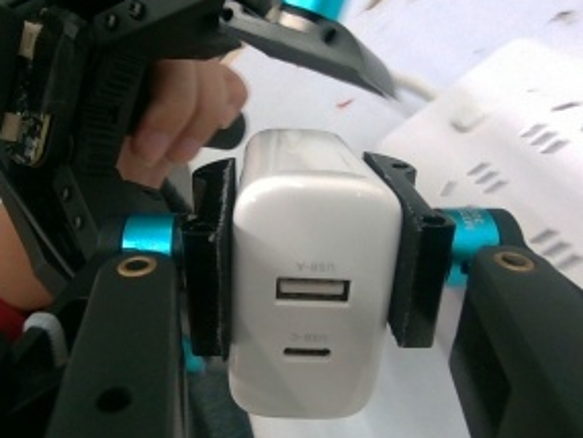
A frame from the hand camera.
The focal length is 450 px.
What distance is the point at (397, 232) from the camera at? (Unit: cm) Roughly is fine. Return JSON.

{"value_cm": 9}

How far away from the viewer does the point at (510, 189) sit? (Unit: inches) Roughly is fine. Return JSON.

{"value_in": 7}

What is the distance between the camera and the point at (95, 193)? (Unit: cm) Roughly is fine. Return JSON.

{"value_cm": 14}

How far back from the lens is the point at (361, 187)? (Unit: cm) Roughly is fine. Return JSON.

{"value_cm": 9}

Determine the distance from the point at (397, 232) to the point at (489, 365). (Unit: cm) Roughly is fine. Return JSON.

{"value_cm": 3}

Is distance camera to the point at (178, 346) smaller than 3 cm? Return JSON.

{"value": false}

